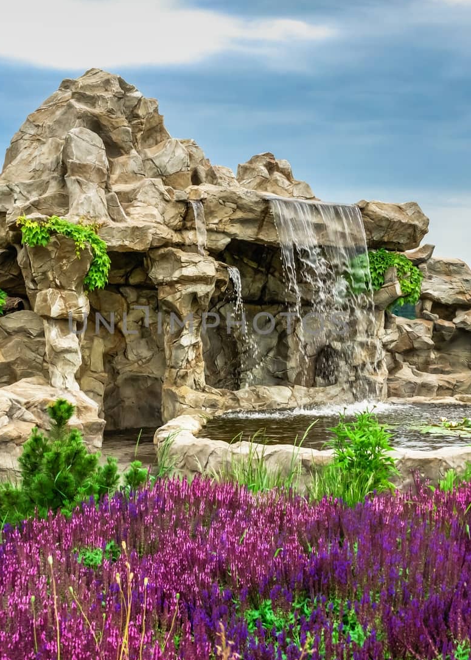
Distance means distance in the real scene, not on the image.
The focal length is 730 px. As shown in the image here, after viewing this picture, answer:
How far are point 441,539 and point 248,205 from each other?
1696 centimetres

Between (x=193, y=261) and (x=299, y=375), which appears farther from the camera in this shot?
(x=299, y=375)

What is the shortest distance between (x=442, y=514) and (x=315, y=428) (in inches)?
453

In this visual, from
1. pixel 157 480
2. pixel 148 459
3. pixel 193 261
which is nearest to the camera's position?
pixel 157 480

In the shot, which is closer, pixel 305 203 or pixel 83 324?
pixel 83 324

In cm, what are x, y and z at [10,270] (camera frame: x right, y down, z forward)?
(-581, -153, 1860)

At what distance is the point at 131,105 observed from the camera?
2116 centimetres

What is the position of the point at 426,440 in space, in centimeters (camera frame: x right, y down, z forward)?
(312, 181, 1209)

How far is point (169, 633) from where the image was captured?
2.49 metres

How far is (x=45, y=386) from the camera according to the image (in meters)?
13.7

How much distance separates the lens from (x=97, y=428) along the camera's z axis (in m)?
12.8

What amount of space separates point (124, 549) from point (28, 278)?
14957 mm

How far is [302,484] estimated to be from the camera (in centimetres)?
679

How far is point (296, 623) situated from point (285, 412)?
16.4m

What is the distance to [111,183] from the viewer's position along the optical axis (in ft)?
63.3

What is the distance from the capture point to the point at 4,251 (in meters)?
18.3

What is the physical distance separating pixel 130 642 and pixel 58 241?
47.1ft

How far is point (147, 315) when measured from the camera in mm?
20350

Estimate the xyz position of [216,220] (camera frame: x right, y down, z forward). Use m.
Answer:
(-0.50, -2.94, 19.61)

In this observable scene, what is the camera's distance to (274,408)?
19.4 metres

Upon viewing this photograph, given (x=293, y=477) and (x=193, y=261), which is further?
(x=193, y=261)

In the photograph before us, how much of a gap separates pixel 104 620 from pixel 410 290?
23.4m

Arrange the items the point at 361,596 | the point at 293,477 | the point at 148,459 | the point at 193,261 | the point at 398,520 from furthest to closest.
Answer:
1. the point at 193,261
2. the point at 148,459
3. the point at 293,477
4. the point at 398,520
5. the point at 361,596
